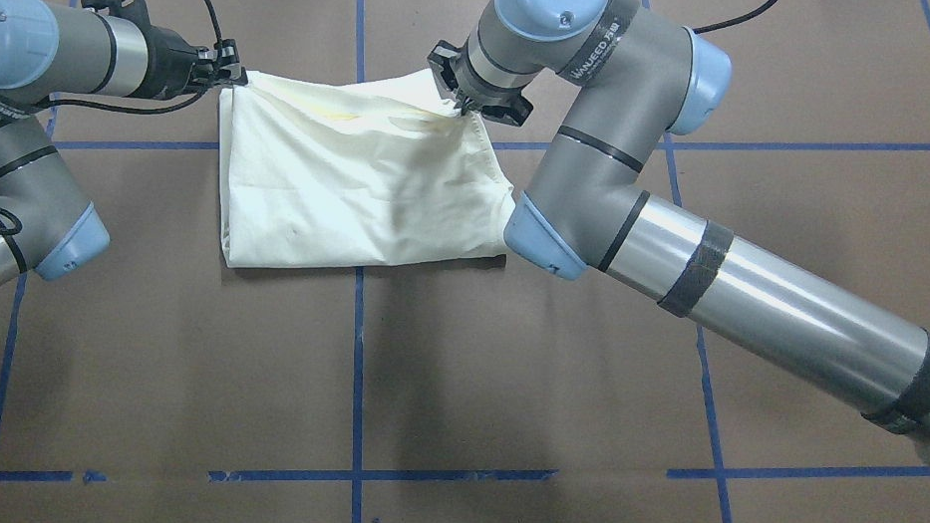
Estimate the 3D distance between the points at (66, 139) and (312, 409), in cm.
47.0
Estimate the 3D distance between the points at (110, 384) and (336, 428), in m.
0.262
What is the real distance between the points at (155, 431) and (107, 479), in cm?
6.8
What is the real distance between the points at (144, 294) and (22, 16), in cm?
36.9
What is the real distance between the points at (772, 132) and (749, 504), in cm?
46.4
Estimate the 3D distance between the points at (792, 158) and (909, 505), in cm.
41.8
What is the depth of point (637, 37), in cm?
53.2
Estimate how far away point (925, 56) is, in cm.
95.8
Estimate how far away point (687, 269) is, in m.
0.526
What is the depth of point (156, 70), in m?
0.684
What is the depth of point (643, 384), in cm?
79.3
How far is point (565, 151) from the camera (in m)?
0.561
